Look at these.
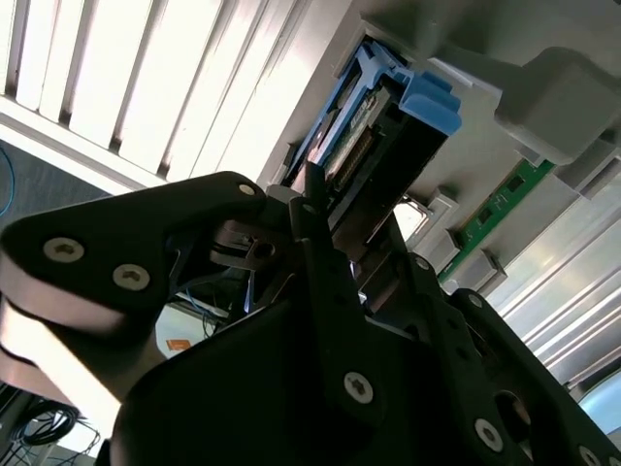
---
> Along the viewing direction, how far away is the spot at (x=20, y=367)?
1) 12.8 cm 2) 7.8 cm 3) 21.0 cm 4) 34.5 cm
2
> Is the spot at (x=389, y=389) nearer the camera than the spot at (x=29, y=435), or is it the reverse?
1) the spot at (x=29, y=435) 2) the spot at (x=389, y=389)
2
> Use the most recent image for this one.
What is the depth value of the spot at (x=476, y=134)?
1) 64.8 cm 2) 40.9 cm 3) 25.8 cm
3
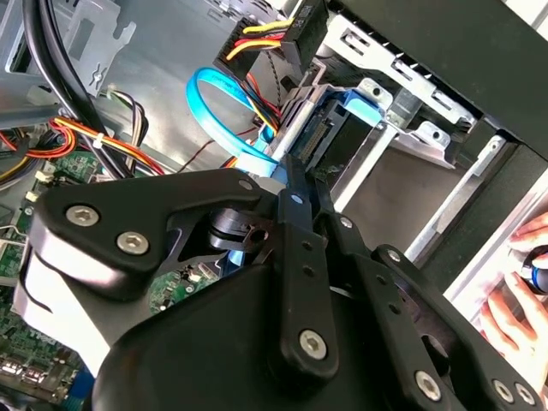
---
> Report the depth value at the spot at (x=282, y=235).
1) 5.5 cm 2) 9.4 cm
2
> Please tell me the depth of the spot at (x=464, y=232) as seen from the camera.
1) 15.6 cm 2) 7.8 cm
1
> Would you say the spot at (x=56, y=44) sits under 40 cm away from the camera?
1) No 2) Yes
2
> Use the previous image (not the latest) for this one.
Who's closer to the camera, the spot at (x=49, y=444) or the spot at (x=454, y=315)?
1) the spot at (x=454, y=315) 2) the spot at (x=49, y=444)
1
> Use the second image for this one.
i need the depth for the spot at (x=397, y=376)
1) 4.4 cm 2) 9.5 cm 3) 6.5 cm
3
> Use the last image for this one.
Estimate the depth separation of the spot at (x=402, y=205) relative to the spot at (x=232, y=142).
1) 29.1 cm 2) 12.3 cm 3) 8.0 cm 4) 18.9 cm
3
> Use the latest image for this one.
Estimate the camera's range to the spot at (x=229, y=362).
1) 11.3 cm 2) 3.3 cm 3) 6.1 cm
3
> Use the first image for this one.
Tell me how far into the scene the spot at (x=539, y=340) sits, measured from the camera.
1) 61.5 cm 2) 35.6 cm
2
